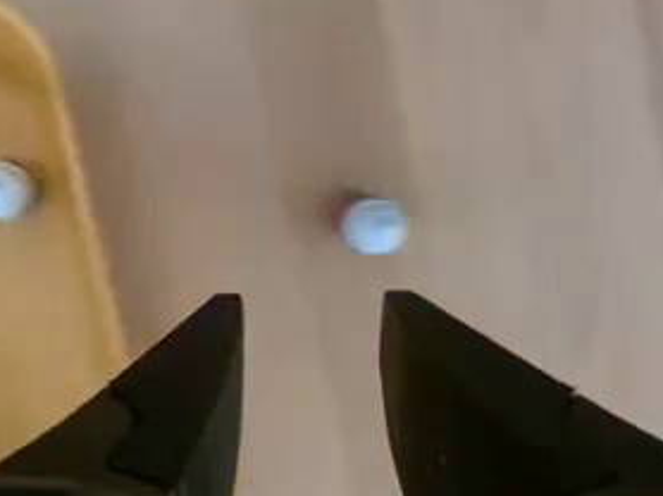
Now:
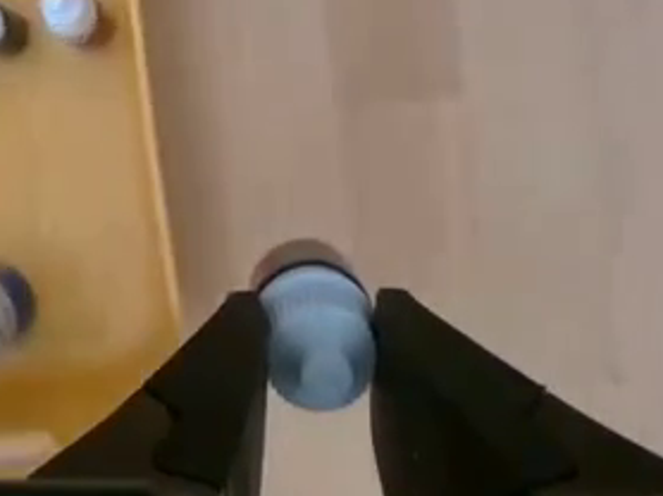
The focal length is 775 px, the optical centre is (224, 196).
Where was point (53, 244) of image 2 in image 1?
[6, 430]
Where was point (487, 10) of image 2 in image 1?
[437, 131]
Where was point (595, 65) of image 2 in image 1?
[545, 176]
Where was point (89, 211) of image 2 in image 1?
[42, 389]
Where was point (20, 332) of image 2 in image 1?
out of view
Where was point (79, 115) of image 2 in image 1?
[20, 287]
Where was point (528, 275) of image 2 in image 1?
hidden
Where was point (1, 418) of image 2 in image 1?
out of view
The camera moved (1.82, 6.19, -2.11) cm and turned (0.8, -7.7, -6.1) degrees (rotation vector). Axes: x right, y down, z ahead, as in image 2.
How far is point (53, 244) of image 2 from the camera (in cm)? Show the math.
In image 1: (6, 430)
Lens distortion: small
With the camera's turn undone = (6, 430) rotated by (-0.8, 7.7, 6.1) degrees = (91, 416)
Parallax in y = 416 - 244 = 172 px
Pixels from centre = 416 - 196 = 220 px
Depth = (focal length * move down - pixels from centre * move ahead) / parallax = (775 * 6.19 - 220 * (-2.11)) / 172 = (4797.25 - (-464.2)) / 172 = 5261.45 / 172 = 30.6 cm
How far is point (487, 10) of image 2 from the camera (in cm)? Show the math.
In image 1: (437, 131)
Lens distortion: small
With the camera's turn undone = (437, 131) rotated by (-0.8, 7.7, 6.1) degrees = (559, 169)
Parallax in y = 169 - 10 = 159 px
Pixels from centre = 169 - 196 = -27 px
Depth = (focal length * move down - pixels from centre * move ahead) / parallax = (775 * 6.19 - (-27) * (-2.11)) / 159 = (4797.25 - 56.97) / 159 = 4740.28 / 159 = 29.8 cm
